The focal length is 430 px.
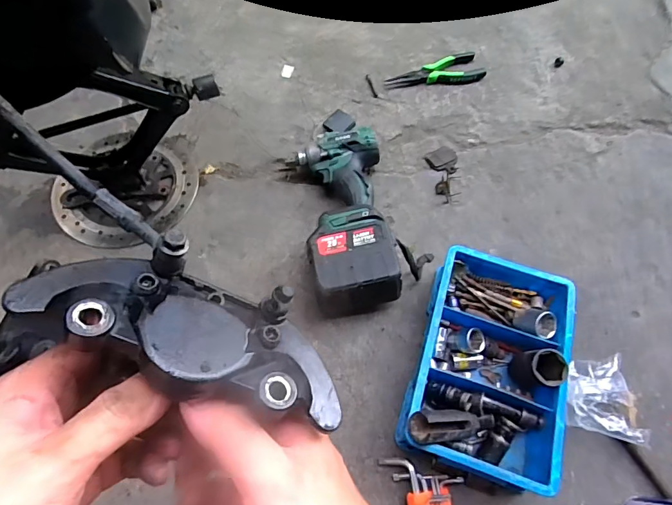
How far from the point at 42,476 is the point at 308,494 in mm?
102

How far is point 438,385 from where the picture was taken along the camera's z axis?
507 millimetres

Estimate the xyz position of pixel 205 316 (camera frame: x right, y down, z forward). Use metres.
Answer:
(-0.060, 0.029, 0.196)

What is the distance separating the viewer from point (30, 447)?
6.22 inches

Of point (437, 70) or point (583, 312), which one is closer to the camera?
point (583, 312)

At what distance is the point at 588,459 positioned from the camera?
519mm

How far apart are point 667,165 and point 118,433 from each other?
873 millimetres

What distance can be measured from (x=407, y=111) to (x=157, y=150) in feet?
1.391

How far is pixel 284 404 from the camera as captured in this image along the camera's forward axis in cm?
18.9

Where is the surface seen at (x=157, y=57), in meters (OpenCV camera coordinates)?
(-0.326, -0.356, 0.780)

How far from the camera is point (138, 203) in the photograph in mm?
644

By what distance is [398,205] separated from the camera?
66.4 cm

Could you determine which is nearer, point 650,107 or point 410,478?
point 410,478

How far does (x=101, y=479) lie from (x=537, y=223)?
633 mm

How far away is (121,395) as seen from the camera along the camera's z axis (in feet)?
0.610

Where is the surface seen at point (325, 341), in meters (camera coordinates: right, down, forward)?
(-0.014, 0.119, 0.572)

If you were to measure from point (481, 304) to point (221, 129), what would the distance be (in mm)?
504

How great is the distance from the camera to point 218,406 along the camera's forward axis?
0.195 metres

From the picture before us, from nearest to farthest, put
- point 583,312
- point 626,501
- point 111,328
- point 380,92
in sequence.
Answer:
1. point 111,328
2. point 626,501
3. point 583,312
4. point 380,92

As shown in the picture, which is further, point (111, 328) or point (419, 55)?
point (419, 55)

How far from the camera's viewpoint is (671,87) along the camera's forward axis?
818 millimetres

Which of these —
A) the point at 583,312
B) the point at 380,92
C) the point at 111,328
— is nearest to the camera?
the point at 111,328

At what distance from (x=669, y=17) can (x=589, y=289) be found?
675mm
